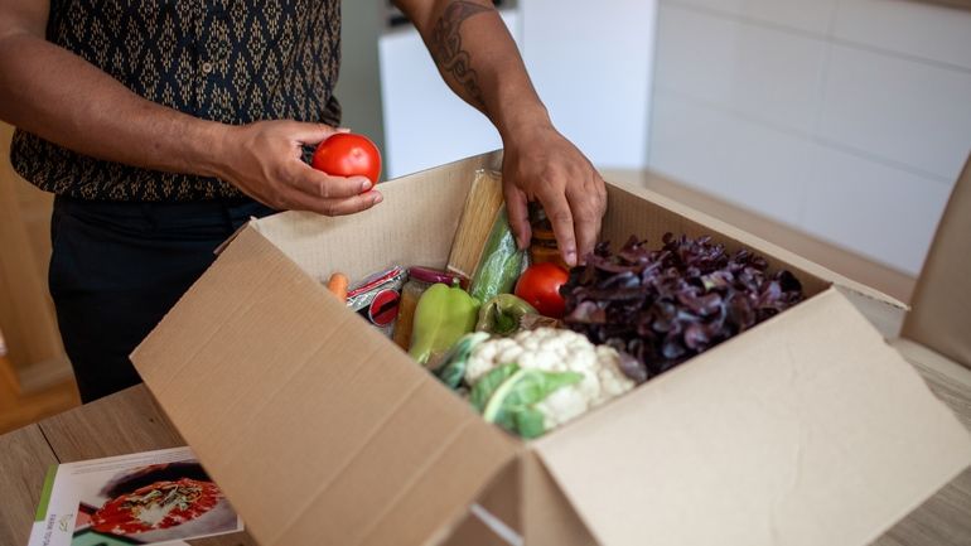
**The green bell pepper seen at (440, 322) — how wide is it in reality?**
6 centimetres.

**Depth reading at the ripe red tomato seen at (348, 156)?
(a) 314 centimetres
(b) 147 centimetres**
b

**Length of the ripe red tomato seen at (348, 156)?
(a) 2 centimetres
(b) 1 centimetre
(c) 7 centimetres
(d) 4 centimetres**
c

